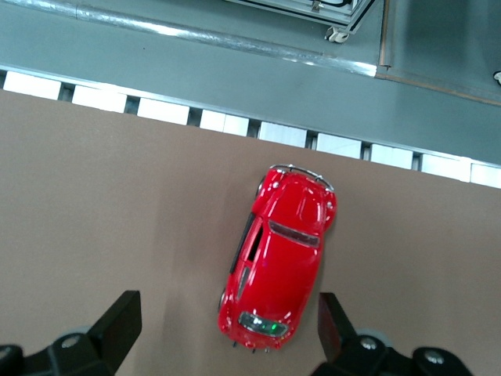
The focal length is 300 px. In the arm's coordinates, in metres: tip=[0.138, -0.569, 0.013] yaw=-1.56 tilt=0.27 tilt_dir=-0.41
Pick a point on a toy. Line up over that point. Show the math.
Toy: pixel (278, 262)
Where the gripper would land: (232, 300)
Error right in the picture ≈ 0.022 m
Error up in the picture ≈ 0.021 m
Picture right, in the arm's axes = (cos(yaw), sin(yaw)) = (cos(-1.56), sin(-1.56)) = (0.011, -1.000)
Picture up, in the arm's axes = (-sin(yaw), cos(yaw)) = (1.000, 0.011)
Move = error right × picture right + error up × picture up = 0.022 × (0.011, -1.000) + 0.021 × (1.000, 0.011) = (0.021, -0.022) m
Goal = tip + move = (0.138, -0.569) + (0.021, -0.022) = (0.159, -0.591) m
Distance to move = √(0.021² + (-0.022)²) = 0.030 m
Lined up to begin with (within 0.02 m)? 0.030 ≥ 0.02, so no
